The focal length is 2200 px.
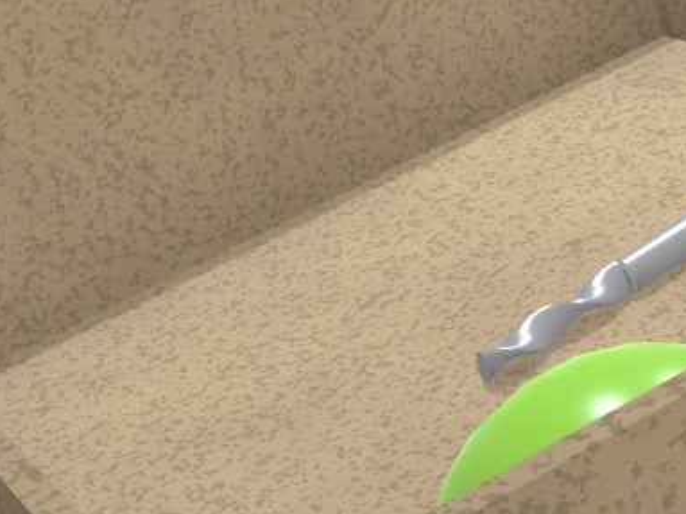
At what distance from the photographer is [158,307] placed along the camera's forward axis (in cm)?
64.0

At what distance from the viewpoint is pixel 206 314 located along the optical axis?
0.624 m

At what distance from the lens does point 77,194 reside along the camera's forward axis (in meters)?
0.639

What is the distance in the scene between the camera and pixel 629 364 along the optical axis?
1.136 feet

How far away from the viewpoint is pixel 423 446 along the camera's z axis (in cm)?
51.3

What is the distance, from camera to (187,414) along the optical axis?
56.9 centimetres

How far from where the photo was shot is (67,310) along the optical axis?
64.6 centimetres

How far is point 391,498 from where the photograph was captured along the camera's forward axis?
19.52 inches

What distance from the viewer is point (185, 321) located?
624 mm
